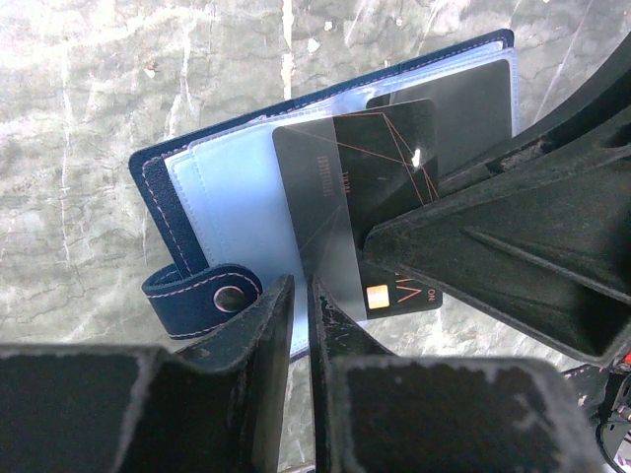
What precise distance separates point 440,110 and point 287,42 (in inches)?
2.40

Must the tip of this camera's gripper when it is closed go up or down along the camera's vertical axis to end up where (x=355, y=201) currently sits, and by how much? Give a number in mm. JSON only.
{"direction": "up", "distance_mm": 32}

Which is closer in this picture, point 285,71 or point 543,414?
point 543,414

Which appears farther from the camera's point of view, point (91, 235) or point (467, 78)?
point (467, 78)

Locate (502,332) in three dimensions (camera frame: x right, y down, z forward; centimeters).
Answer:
(11.2, 5.6, 22.8)

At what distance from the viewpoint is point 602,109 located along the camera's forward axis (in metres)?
0.114

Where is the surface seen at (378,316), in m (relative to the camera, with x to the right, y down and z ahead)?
(0.016, 0.020, 0.100)

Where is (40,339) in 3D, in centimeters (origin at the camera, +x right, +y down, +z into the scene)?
(-9.2, 3.4, 12.8)

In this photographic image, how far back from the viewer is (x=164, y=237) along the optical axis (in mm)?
127

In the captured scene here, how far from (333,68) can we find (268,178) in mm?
46

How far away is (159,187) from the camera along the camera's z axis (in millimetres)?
122

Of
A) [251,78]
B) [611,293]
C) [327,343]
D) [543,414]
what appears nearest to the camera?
[543,414]

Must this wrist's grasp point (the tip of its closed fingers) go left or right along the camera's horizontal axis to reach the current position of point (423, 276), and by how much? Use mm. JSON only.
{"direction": "right", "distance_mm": 36}

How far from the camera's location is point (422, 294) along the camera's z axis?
0.529ft

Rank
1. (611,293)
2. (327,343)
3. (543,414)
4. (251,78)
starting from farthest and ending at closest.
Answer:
1. (251,78)
2. (611,293)
3. (327,343)
4. (543,414)

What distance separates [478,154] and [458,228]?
0.048 metres

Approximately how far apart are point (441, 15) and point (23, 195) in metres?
0.157

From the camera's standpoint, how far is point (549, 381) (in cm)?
3.2

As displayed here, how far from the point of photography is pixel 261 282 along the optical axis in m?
0.144

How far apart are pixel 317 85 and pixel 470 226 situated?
72 mm

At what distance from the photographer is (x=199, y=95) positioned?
12.3cm

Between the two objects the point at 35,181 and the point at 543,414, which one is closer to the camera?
the point at 543,414

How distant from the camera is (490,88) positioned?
151 millimetres

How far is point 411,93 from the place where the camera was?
0.460 feet

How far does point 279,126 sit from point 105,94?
2.08 inches

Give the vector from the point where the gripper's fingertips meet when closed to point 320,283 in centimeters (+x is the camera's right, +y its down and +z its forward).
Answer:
(0.1, -0.2, -0.5)

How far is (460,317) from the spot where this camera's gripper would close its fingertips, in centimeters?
10.1
